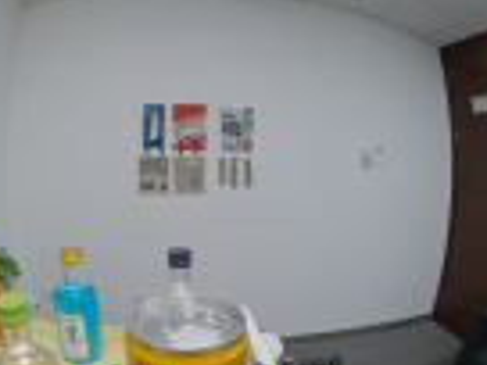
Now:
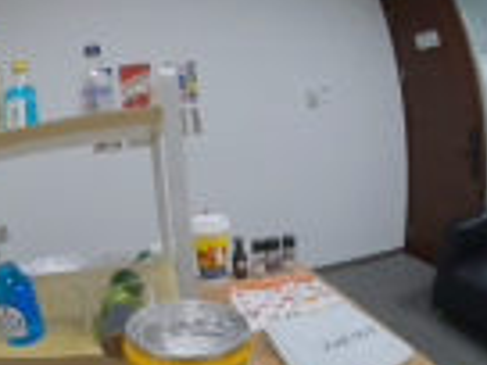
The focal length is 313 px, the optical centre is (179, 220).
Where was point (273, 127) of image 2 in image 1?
[325, 186]
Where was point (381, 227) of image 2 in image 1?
[414, 292]
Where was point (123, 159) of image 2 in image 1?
[168, 203]
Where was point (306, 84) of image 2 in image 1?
[362, 142]
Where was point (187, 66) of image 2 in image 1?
[245, 112]
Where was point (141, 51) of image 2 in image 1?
[198, 91]
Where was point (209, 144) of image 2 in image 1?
[259, 198]
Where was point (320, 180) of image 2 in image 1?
[363, 244]
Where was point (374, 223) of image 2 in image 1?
[408, 290]
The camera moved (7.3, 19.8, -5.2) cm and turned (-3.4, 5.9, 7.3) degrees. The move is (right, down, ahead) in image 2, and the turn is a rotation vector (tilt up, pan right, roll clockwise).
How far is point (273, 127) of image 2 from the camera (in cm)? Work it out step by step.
In image 1: (325, 186)
Lens distortion: too large to triangulate
Estimated depth ≈ 206.0 cm
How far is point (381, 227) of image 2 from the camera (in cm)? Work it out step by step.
In image 1: (414, 292)
Lens distortion: too large to triangulate
Estimated depth ≈ 237.1 cm
